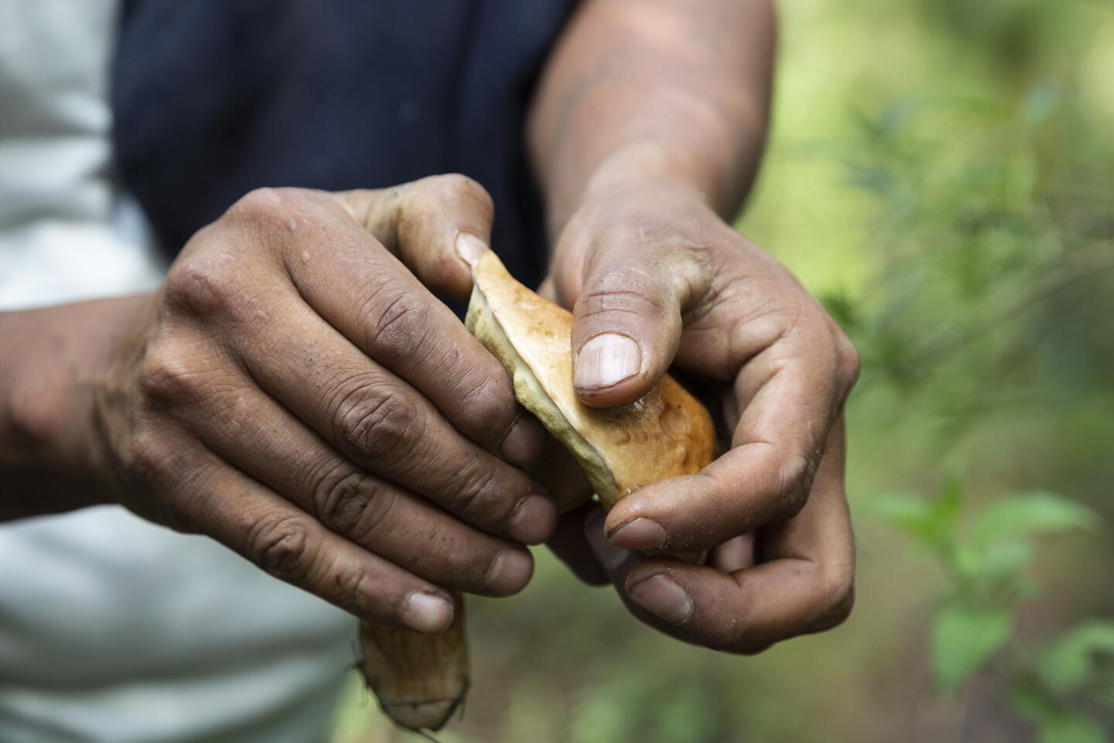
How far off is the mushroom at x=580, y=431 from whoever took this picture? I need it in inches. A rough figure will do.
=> About 14 in.
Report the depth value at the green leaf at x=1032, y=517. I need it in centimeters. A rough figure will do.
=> About 44 cm.
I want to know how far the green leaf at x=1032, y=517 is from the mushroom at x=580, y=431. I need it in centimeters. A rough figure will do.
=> About 17 cm.
